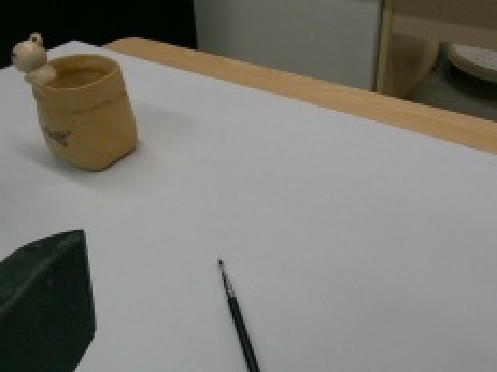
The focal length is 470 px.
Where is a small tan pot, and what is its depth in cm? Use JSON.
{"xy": [87, 117], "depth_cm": 37.6}
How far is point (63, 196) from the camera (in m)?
0.381
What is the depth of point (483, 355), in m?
0.250
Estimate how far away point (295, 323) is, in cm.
27.3
